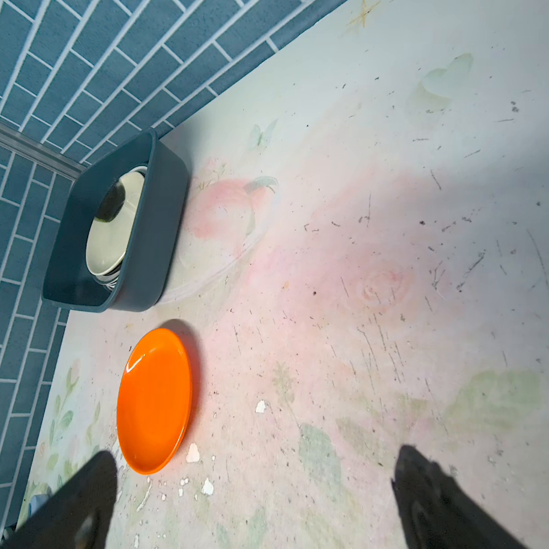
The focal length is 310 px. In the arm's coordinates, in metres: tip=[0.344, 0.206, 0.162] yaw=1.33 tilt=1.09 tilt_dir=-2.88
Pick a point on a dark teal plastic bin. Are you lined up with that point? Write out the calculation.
Dark teal plastic bin: at (157, 228)
Going straight down, the gripper lands at: (406, 447)
Offset right in the image ≈ -0.242 m
Offset up in the image ≈ 0.237 m
Image right, in the arm's axes = (cos(yaw), sin(yaw)) = (cos(1.33), sin(1.33)) = (0.238, 0.971)
Image up, in the arm's axes = (-sin(yaw), cos(yaw)) = (-0.971, 0.238)
Move = offset right · image right + offset up · image up = -0.242 · (0.238, 0.971) + 0.237 · (-0.971, 0.238) = (-0.288, -0.179) m
Goal = tip + move = (0.344, 0.206) + (-0.288, -0.179) = (0.056, 0.027) m
Length of the move = √((-0.288)² + (-0.179)²) = 0.339 m
Lined up (within 0.02 m)? 0.339 ≥ 0.02, so no
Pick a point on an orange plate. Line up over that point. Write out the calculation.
Orange plate: at (154, 399)
Going straight down, the gripper lands at: (406, 447)
Offset right in the image ≈ -0.281 m
Offset up in the image ≈ 0.045 m
Image right, in the arm's axes = (cos(yaw), sin(yaw)) = (cos(1.33), sin(1.33)) = (0.238, 0.971)
Image up, in the arm's axes = (-sin(yaw), cos(yaw)) = (-0.971, 0.238)
Move = offset right · image right + offset up · image up = -0.281 · (0.238, 0.971) + 0.045 · (-0.971, 0.238) = (-0.111, -0.262) m
Goal = tip + move = (0.344, 0.206) + (-0.111, -0.262) = (0.233, -0.056) m
Length of the move = √((-0.111)² + (-0.262)²) = 0.285 m
Lined up to begin with (within 0.02 m)? 0.285 ≥ 0.02, so no
